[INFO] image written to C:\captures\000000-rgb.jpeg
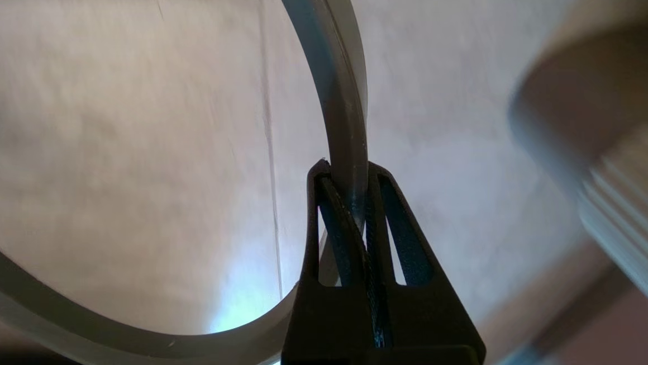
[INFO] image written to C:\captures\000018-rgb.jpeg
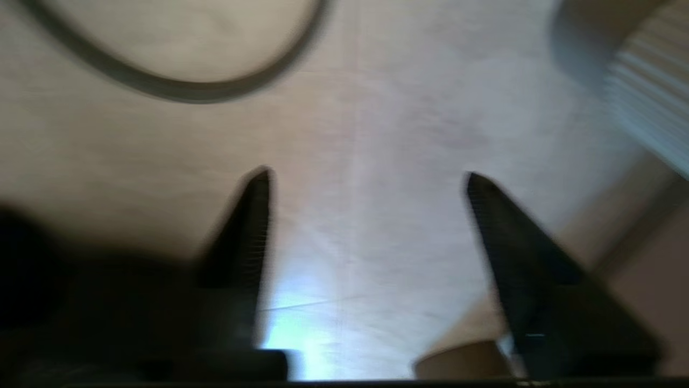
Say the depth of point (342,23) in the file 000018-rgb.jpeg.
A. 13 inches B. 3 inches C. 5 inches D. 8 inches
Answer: A
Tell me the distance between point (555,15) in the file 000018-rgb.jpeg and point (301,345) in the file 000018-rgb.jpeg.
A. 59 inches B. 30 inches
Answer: B
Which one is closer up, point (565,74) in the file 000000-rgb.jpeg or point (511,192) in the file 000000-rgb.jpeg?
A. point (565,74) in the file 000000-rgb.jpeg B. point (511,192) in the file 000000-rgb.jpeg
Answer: A
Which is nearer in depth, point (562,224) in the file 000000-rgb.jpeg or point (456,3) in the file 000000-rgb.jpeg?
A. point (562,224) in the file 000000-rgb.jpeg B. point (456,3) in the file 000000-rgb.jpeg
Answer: B
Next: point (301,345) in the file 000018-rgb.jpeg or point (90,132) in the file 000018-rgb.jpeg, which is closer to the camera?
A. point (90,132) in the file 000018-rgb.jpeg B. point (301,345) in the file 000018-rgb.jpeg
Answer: A
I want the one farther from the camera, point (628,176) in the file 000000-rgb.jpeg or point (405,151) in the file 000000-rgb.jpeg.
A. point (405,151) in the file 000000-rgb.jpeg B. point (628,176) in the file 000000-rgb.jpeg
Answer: A
